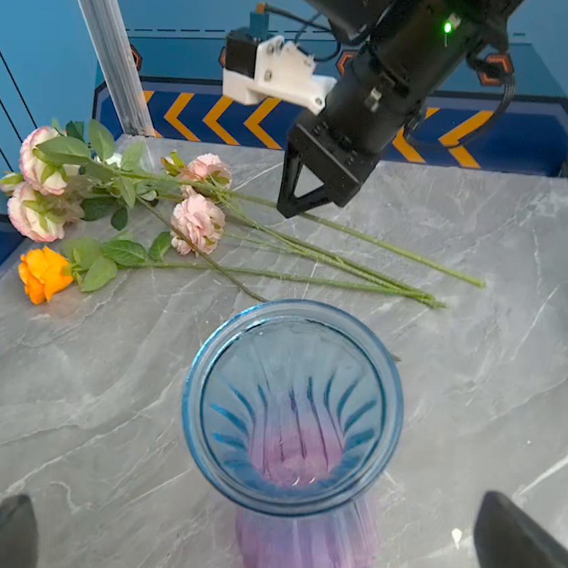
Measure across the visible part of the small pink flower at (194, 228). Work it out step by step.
Actual size ~ 7.7 cm
Edges: (180, 254), (210, 200)
Size in the image = sqrt((210 - 180)**2 + (254 - 200)**2) = 62 px
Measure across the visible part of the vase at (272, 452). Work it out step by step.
Actual size ~ 8.3 cm
Edges: (185, 436), (381, 474)
Size in the image = sqrt((381 - 185)**2 + (474 - 436)**2) = 200 px
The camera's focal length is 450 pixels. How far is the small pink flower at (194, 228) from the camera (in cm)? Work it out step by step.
Depth = focal length * actual size / size in the image = 450 * 7.7 / 62 = 55.9 cm
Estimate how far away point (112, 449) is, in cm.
43.1
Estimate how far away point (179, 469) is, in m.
0.410
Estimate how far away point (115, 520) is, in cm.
38.9
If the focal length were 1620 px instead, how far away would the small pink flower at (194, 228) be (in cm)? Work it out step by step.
Depth = focal length * actual size / size in the image = 1620 * 7.7 / 62 = 201.2 cm
